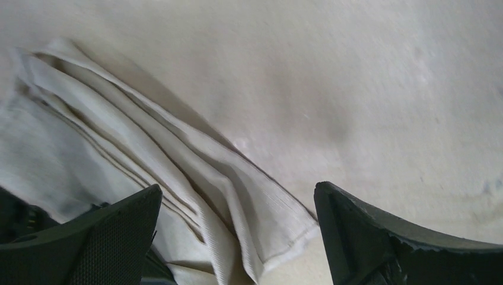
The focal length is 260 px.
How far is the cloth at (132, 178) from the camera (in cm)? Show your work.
Real size ≈ 26.9 cm
Opposite edges: (10, 96), (270, 270)
Size in pixels = √((270 - 10)² + (270 - 96)²) = 313 px
Depth = focal length · real size / size in pixels = 260 · 26.9 / 313 = 22.3 cm
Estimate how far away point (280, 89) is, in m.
0.173
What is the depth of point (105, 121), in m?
0.199
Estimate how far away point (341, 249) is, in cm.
10.2
